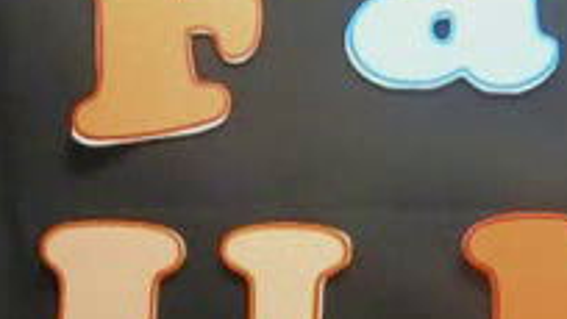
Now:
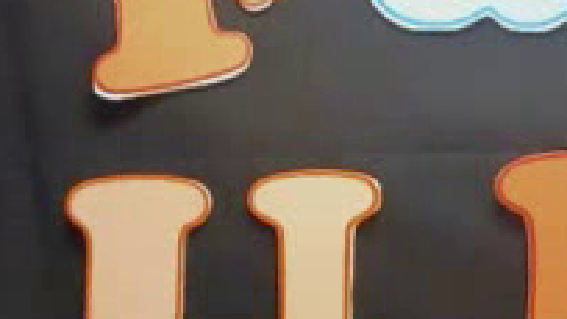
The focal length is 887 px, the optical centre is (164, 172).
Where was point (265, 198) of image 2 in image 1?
[237, 248]
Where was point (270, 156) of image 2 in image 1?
[245, 208]
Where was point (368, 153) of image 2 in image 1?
[340, 208]
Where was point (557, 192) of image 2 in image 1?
[522, 251]
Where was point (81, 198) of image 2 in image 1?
[57, 242]
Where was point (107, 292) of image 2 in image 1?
out of view
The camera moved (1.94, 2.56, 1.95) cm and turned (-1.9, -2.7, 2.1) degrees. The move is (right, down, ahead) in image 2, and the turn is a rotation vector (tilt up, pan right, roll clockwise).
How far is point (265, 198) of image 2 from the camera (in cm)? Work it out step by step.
In image 1: (237, 248)
Lens distortion: too large to triangulate
Estimated depth: about 90.3 cm
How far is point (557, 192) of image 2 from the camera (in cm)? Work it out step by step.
In image 1: (522, 251)
Lens distortion: too large to triangulate
Estimated depth: about 80.1 cm
